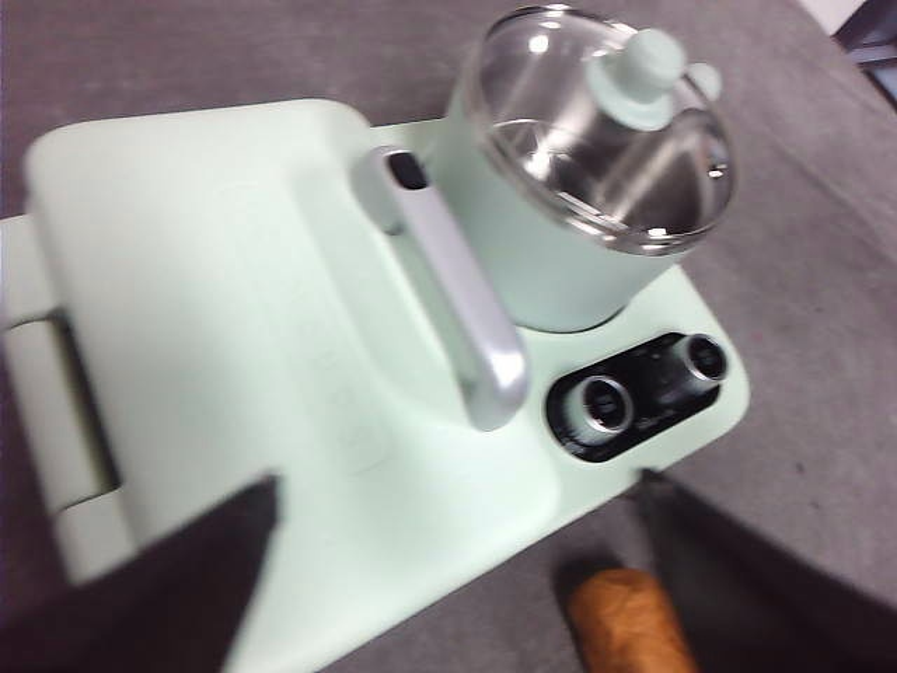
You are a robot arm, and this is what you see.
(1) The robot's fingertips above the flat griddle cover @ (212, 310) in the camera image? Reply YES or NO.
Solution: NO.
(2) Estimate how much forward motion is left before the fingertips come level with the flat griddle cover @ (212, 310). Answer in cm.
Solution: 15.1 centimetres more.
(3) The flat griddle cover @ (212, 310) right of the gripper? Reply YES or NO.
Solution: NO
